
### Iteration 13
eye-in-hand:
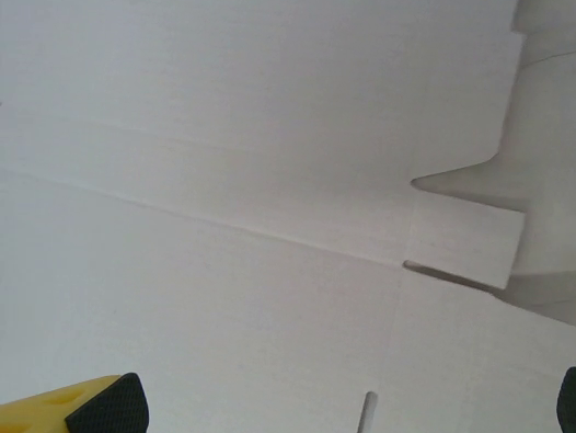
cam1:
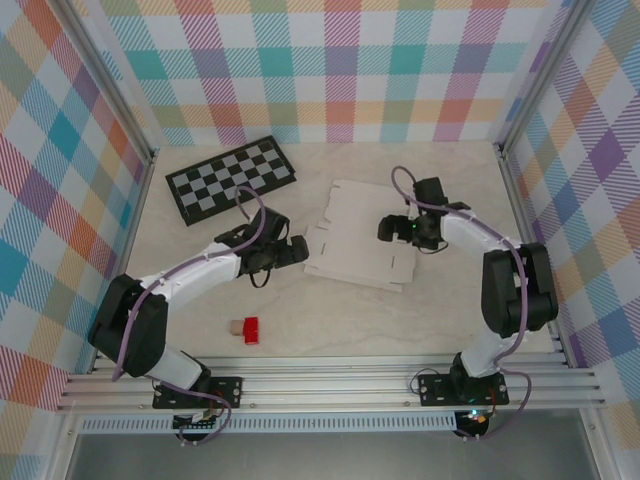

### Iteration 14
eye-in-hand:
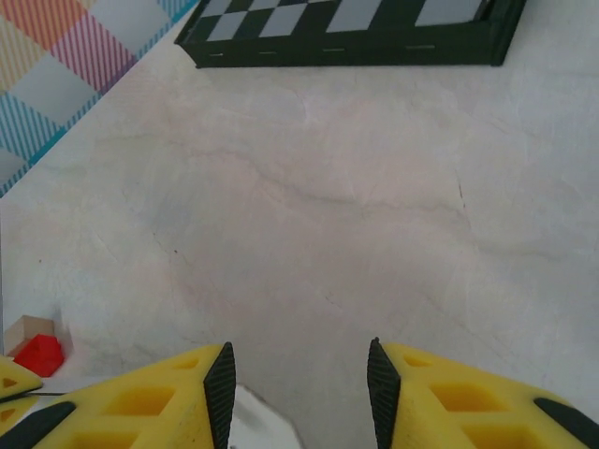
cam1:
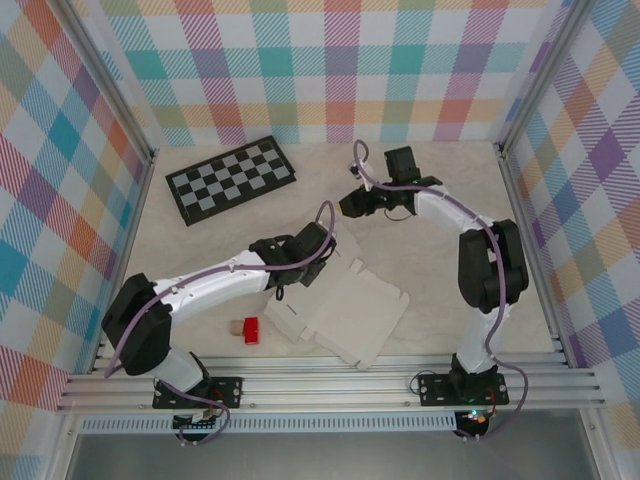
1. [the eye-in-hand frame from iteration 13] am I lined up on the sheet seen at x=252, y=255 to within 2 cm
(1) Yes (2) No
(2) No

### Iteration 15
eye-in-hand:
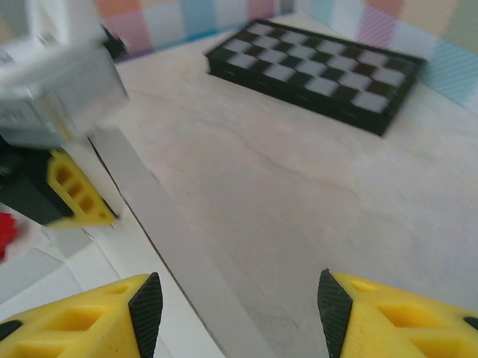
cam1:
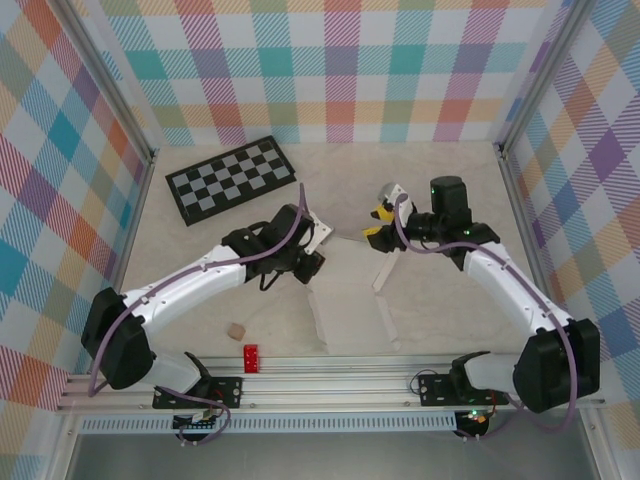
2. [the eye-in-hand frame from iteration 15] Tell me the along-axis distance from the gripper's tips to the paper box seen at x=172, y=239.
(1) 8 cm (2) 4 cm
(2) 4 cm
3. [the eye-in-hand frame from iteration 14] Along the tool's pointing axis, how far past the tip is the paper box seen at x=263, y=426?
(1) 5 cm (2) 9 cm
(2) 9 cm
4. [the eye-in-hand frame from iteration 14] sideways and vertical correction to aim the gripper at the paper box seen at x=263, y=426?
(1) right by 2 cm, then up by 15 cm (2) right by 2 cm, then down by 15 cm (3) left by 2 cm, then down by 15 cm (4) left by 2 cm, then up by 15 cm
(3) left by 2 cm, then down by 15 cm
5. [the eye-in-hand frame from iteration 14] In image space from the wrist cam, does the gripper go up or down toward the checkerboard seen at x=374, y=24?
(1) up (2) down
(1) up
